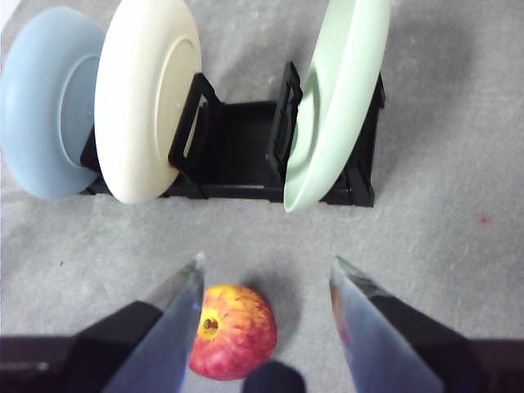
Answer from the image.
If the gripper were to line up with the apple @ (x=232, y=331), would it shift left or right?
Left.

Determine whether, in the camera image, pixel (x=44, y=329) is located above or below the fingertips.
Below.

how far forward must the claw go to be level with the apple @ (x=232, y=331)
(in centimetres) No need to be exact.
10 centimetres.

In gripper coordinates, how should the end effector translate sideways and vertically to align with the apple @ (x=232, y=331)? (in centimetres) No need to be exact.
3 centimetres left / 12 centimetres down.

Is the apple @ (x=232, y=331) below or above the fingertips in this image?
Below.

